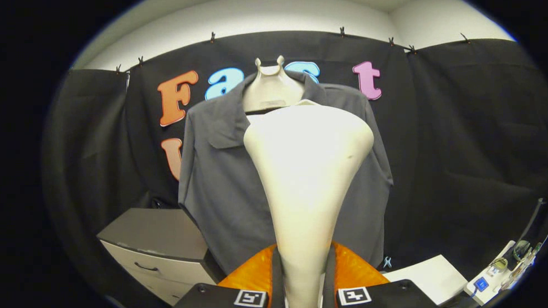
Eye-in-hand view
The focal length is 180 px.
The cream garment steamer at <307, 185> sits 11 cm from the camera.
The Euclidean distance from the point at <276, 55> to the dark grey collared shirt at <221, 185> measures 85 cm.
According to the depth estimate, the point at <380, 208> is 33 cm from the camera.
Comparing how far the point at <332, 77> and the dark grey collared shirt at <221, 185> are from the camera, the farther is the point at <332, 77>.
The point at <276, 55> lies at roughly 84 cm from the camera.
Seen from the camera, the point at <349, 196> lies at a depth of 33 cm.
